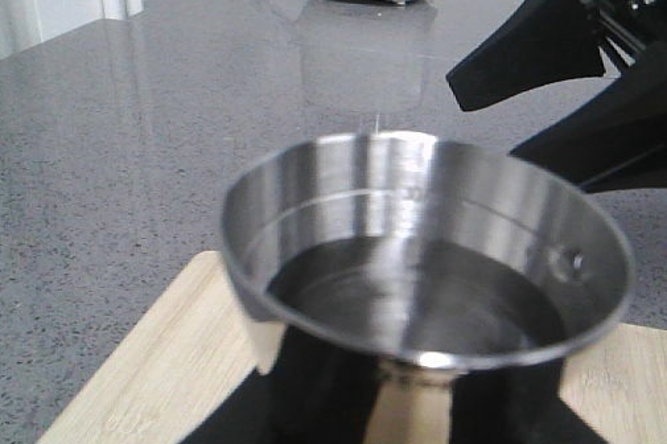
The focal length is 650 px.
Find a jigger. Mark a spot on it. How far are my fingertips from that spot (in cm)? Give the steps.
Where the fingertips would meet: at (390, 369), depth ≈ 11.6 cm
Jigger: at (420, 276), depth ≈ 10.7 cm
Ahead = object depth - fingertip depth = 10.7 - 11.6 = -0.9 cm
Right of the fingertips ≈ 0.5 cm
Down from the fingertips ≈ -1.8 cm
Distance = sqrt(ahead^2 + right^2 + down^2) = sqrt((-0.9)^2 + 0.5^2 + (-1.8)^2) = 2.1 cm
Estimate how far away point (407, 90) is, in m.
0.651
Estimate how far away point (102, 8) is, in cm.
79.4
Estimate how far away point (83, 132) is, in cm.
51.1
